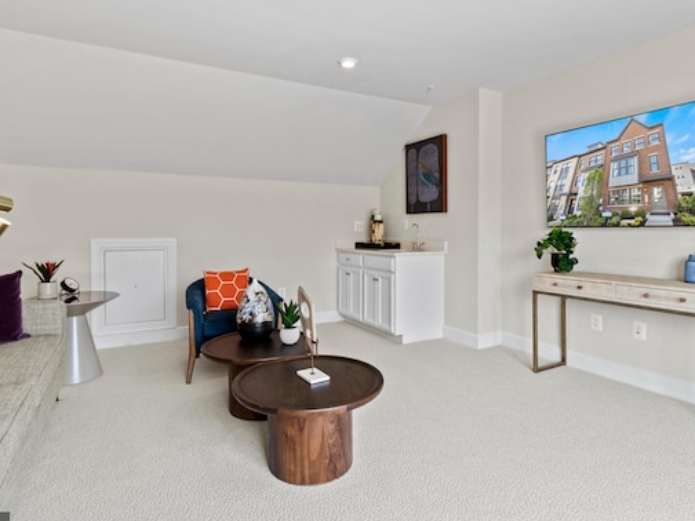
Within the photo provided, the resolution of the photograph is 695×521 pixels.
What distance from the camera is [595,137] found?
10.8 ft

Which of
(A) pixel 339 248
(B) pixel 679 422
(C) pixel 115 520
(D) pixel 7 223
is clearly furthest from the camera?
(A) pixel 339 248

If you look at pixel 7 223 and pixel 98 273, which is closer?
pixel 7 223

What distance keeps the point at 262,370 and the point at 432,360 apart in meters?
1.81

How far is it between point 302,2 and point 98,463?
2.51 meters

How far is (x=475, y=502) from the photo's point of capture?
6.10 feet

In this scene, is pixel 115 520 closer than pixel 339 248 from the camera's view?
Yes

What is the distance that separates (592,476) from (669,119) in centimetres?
221

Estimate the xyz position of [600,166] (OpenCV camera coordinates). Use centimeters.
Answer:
(181, -68, 326)

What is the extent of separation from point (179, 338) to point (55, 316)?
1759mm

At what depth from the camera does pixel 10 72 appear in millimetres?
3161

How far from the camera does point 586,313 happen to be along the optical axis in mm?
3473

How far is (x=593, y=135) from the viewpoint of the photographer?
3.29 meters

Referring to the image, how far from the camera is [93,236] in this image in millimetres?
4207

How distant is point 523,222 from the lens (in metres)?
3.93

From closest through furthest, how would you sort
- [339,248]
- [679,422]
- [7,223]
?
1. [679,422]
2. [7,223]
3. [339,248]

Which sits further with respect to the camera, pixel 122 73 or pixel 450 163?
pixel 450 163

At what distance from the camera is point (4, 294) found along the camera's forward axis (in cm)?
266

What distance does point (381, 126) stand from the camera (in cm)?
468

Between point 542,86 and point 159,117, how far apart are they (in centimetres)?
317

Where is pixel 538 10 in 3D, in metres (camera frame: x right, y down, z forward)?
(1.07, -1.40, 2.54)

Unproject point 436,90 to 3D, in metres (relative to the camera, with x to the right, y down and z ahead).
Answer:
(0.79, -1.50, 4.03)

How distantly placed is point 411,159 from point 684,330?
291 centimetres
